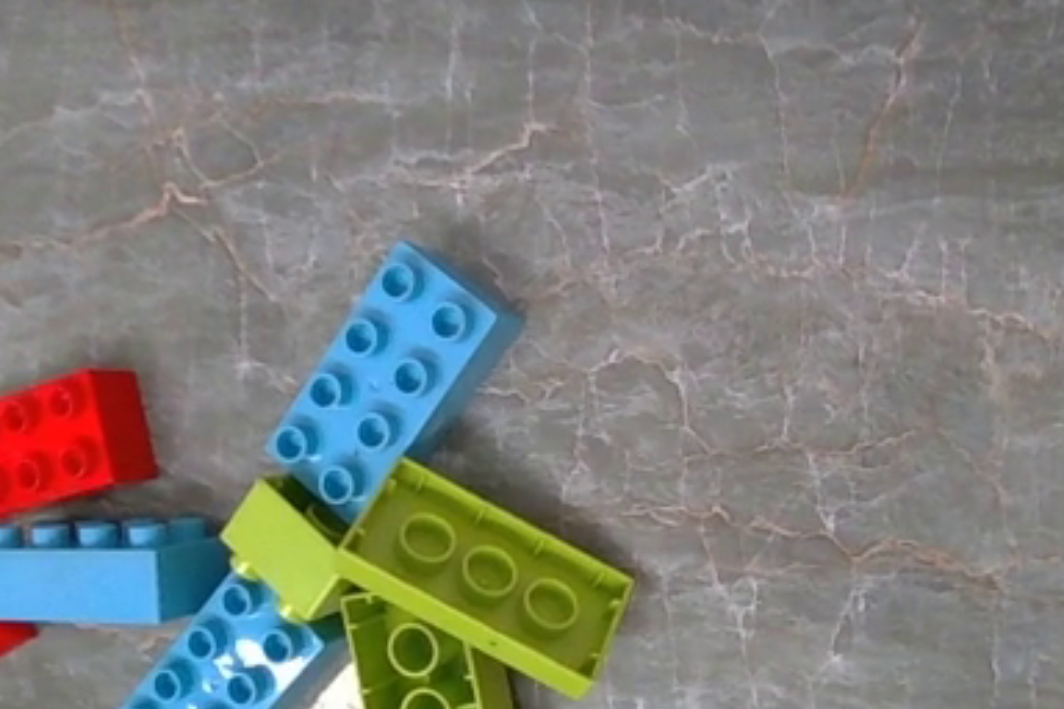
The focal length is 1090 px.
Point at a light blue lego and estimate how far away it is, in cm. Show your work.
Position in the image: (84, 574)
Endpoints: (95, 522), (95, 624)
Apparent span = 624 - 522 = 102 px
Physical span ~ 2.6 cm
Depth = focal length * physical span / apparent span = 1090 * 2.6 / 102 = 27.8 cm
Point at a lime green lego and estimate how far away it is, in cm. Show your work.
Position in the image: (497, 582)
Endpoints: (364, 513), (611, 644)
Apparent span = sqrt((611 - 364)**2 + (644 - 513)**2) = 280 px
Physical span ~ 6.4 cm
Depth = focal length * physical span / apparent span = 1090 * 6.4 / 280 = 24.9 cm
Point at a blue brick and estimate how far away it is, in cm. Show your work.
Position in the image: (428, 333)
Endpoints: (316, 490), (465, 277)
Apparent span = sqrt((465 - 316)**2 + (490 - 277)**2) = 260 px
Physical span ~ 6.3 cm
Depth = focal length * physical span / apparent span = 1090 * 6.3 / 260 = 26.4 cm
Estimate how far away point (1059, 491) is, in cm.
23.2
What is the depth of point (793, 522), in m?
0.250
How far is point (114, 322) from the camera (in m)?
0.308
